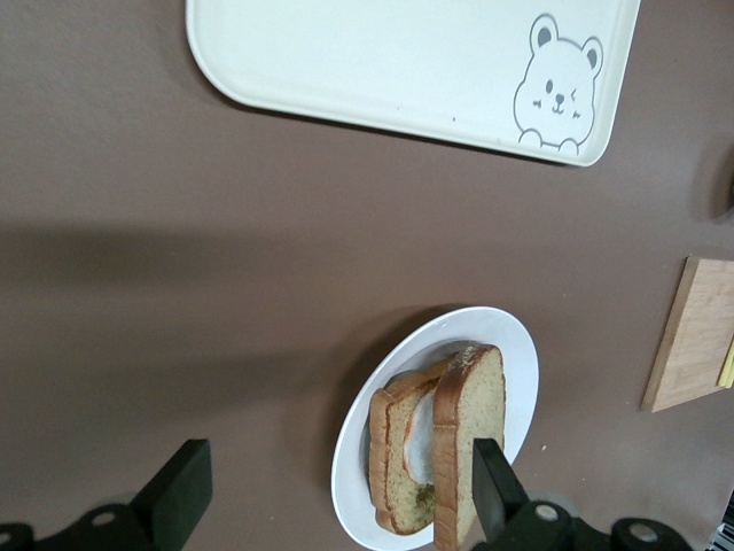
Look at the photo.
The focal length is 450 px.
* **plate pixel:** (518, 379)
